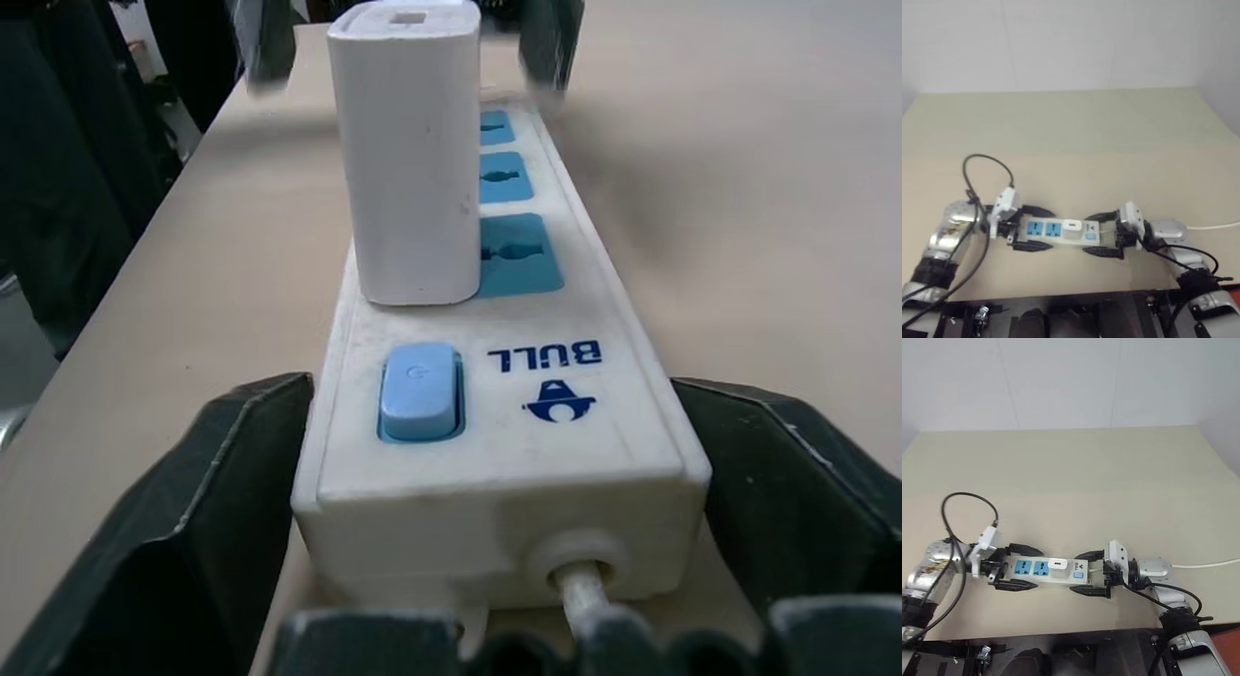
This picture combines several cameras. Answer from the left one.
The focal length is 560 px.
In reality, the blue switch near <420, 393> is 1.1 cm wide.
